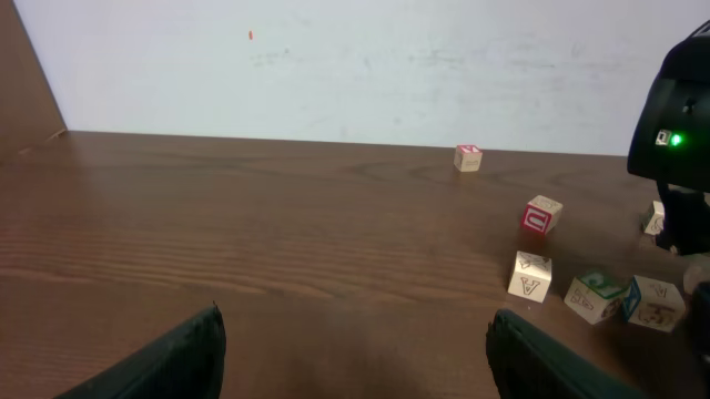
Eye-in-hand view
If you pull the pale block located at <530, 278> toward the centre of the photo, on which side of it are you, right or left? Left.
If every pixel's y were replaced by height minus y, which side would the red-faced cube located at <544, 210> land on, left or right? Right.
If rows were numbered upward starting from the bottom edge, which of the red-faced cube located at <544, 210> or the pale block located at <530, 278> would be in a lower-numbered row? The pale block.
If the red-faced cube located at <544, 210> gets towed away from the middle of the image, which side goes last, left or right? Left.
